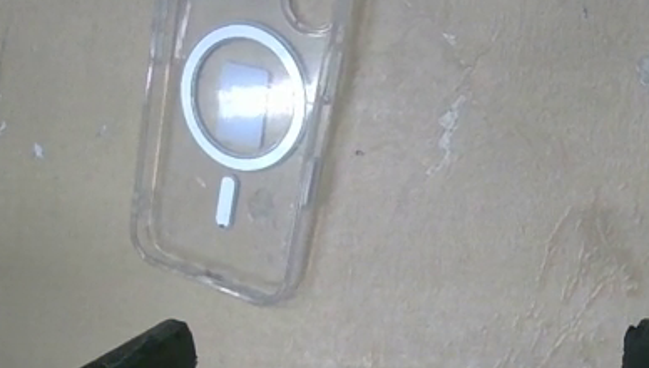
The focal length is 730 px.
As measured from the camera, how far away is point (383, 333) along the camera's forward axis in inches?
10.90

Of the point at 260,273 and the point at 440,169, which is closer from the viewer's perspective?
the point at 440,169

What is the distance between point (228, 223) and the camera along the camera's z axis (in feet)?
0.985

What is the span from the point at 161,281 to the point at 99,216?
1.57 inches

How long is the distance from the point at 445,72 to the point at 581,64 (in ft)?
0.151

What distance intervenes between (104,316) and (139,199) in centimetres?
6.0

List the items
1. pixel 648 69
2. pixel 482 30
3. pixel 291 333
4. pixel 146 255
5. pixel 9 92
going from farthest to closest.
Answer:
pixel 9 92
pixel 146 255
pixel 291 333
pixel 482 30
pixel 648 69

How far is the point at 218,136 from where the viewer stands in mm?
297

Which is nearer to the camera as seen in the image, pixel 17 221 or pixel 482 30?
pixel 482 30

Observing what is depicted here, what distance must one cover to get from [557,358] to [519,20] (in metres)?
0.118

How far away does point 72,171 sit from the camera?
0.331 metres

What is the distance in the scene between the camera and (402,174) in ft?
0.870

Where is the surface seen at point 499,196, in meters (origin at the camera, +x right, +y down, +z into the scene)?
(0.062, 0.004, 0.251)

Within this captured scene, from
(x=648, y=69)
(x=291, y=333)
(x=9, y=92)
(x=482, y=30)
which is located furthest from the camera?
(x=9, y=92)

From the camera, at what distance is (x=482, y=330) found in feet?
0.851

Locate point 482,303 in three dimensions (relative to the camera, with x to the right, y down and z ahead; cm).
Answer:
(5.8, 4.3, 25.8)

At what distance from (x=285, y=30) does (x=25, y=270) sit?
0.173 meters

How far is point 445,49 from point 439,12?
0.041 feet

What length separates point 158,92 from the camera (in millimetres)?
306

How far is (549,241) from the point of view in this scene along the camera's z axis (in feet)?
0.803

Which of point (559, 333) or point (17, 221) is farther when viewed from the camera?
point (17, 221)

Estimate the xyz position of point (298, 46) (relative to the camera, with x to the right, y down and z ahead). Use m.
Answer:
(-0.008, -0.050, 0.277)

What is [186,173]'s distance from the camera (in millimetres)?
306
